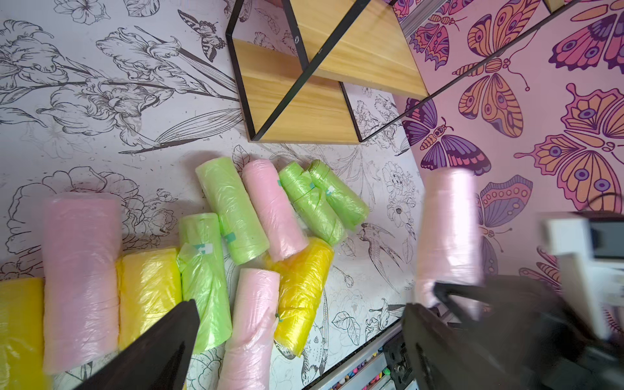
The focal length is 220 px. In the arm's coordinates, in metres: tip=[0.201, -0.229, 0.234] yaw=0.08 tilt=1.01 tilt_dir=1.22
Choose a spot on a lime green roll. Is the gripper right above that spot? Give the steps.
Lime green roll: pixel (306, 197)
Spot straight below the gripper: (209, 303)
Offset right in the image: about 0.126 m
Offset up in the image: about 0.141 m
Image right, in the arm's axes = (cos(yaw), sin(yaw)) = (cos(0.08), sin(0.08)) = (0.997, 0.080)
Image up, in the arm's axes = (-sin(yaw), cos(yaw)) = (-0.080, 0.997)
Move = offset right * image right + offset up * image up = 0.126 * (0.997, 0.080) + 0.141 * (-0.080, 0.997) = (0.114, 0.151) m
New position = tip + move = (0.201, -0.229) + (0.114, 0.151) = (0.315, -0.078) m
Distance to move = sqrt(0.114^2 + 0.151^2) = 0.189 m
Lined up (within 0.02 m)? 0.189 >= 0.02, so no
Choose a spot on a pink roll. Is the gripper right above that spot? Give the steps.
Pink roll: pixel (81, 247)
Spot straight below the gripper: (209, 303)
Offset right in the image: about -0.114 m
Offset up in the image: about 0.044 m
Image right, in the arm's axes = (cos(yaw), sin(yaw)) = (cos(0.08), sin(0.08)) = (0.997, 0.080)
Image up, in the arm's axes = (-sin(yaw), cos(yaw)) = (-0.080, 0.997)
Move = offset right * image right + offset up * image up = -0.114 * (0.997, 0.080) + 0.044 * (-0.080, 0.997) = (-0.117, 0.035) m
New position = tip + move = (0.201, -0.229) + (-0.117, 0.035) = (0.084, -0.194) m
Distance to move = sqrt((-0.117)^2 + 0.035^2) = 0.122 m
Lined up (within 0.02 m)? 0.122 >= 0.02, so no
